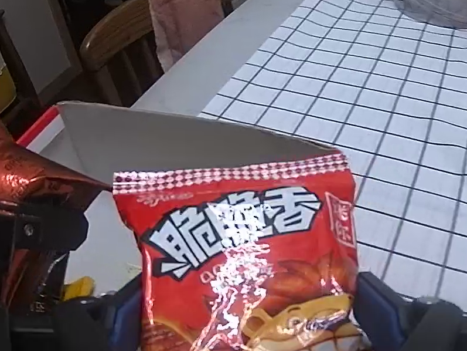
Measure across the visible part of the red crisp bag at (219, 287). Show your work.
Real size ≈ 6.5 cm
Endpoints: (143, 297), (356, 270)
Apparent size = √((356 - 143)² + (297 - 270)²) = 215 px
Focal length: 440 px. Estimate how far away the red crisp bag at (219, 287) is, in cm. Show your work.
Depth = focal length · real size / apparent size = 440 · 6.5 / 215 = 13.3 cm
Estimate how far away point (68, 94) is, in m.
2.073
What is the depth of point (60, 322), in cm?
8.1
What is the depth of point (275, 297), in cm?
12.4
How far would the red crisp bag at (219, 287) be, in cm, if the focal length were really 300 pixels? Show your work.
Depth = focal length · real size / apparent size = 300 · 6.5 / 215 = 9.1 cm
